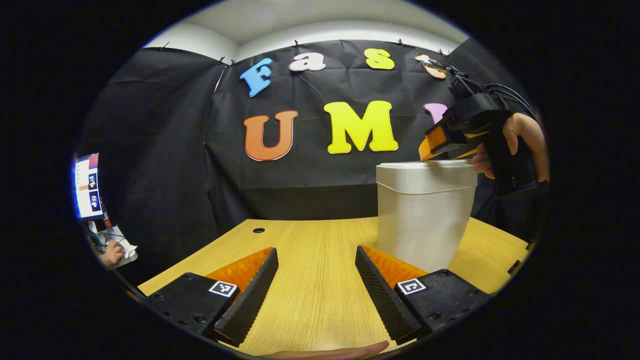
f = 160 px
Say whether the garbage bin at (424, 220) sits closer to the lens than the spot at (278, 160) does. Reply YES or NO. YES
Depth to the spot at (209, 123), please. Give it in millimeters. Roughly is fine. 700
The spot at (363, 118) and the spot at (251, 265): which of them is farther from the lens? spot at (363, 118)
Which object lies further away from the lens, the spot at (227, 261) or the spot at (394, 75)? spot at (394, 75)
